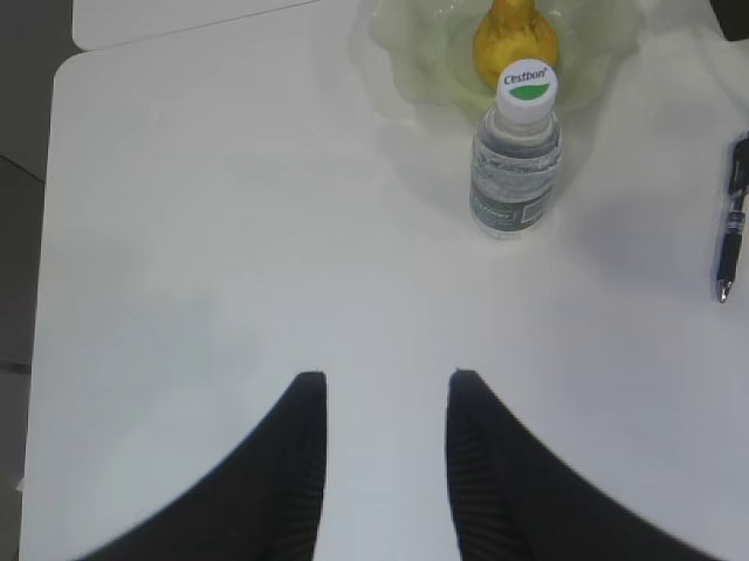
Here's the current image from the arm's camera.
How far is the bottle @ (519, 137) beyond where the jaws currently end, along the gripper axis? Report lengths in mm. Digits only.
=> 242
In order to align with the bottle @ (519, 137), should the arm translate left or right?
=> right
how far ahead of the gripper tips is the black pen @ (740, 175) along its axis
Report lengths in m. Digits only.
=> 0.34
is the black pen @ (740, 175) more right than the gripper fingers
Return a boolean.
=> True
